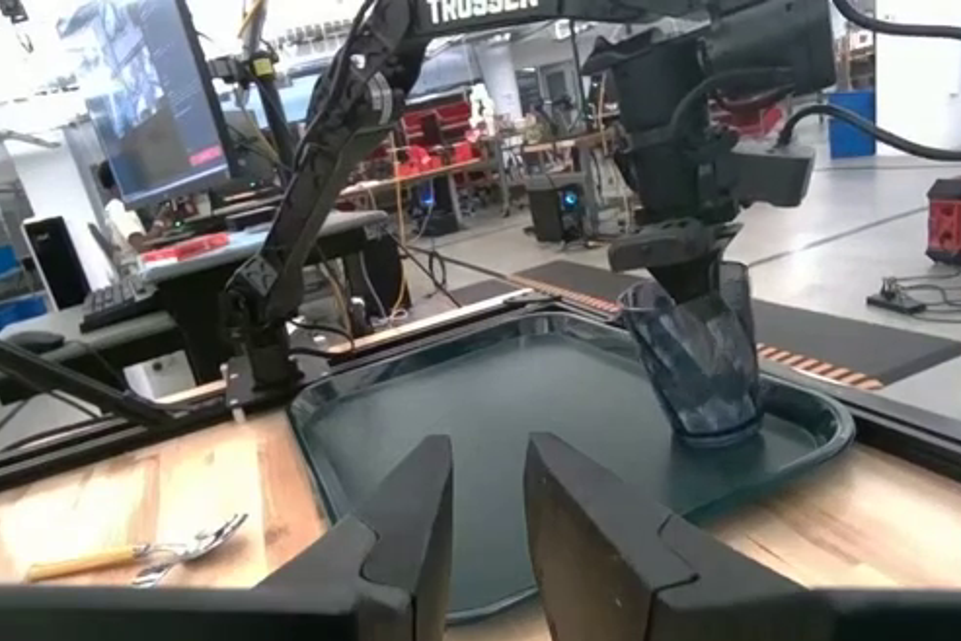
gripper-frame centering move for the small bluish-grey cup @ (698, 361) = 7.0 in right, 4.1 in down
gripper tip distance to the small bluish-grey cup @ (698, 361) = 14.8 in
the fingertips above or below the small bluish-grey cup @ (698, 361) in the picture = below
